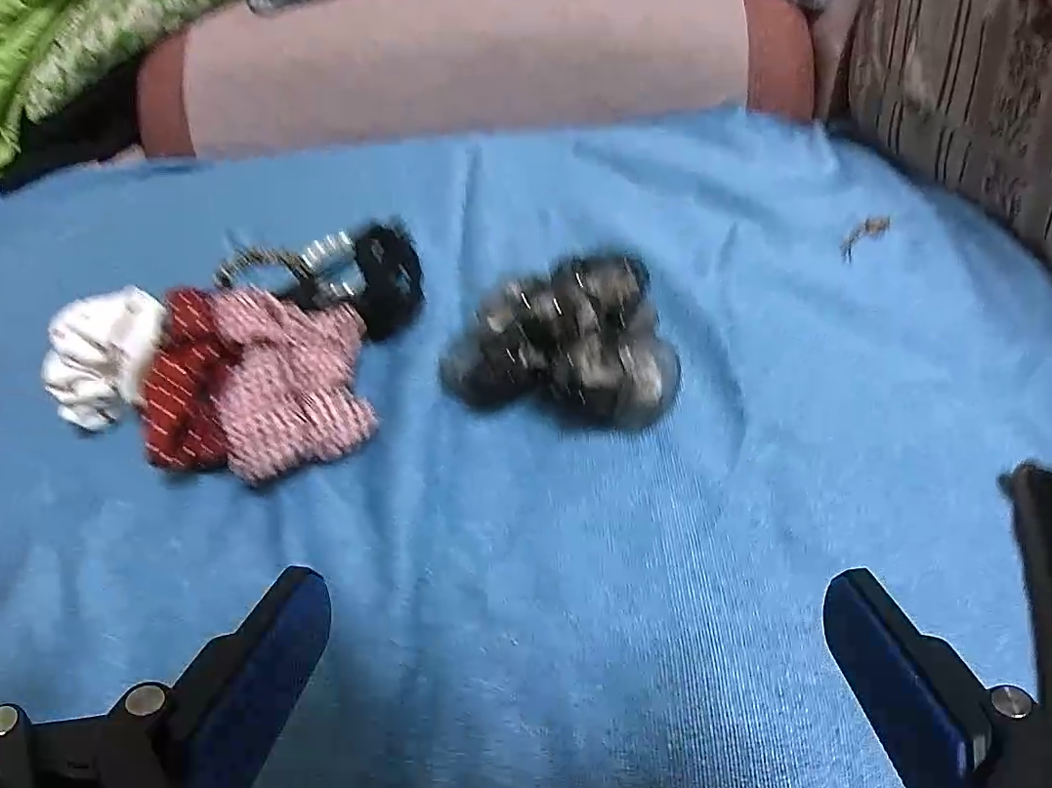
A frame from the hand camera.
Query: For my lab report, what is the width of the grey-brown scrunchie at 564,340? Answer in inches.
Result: To fit around the grey-brown scrunchie at 564,340, the fingers should spread 3.8 in.
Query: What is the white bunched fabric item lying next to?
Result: It is next to a red patterned fabric item on the blue cloth.
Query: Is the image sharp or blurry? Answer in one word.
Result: Blurry
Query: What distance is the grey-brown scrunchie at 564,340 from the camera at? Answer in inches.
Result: The distance between the lens and the grey-brown scrunchie at 564,340 is 9.8 in.
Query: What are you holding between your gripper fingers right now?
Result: Nothing, the gripper is empty
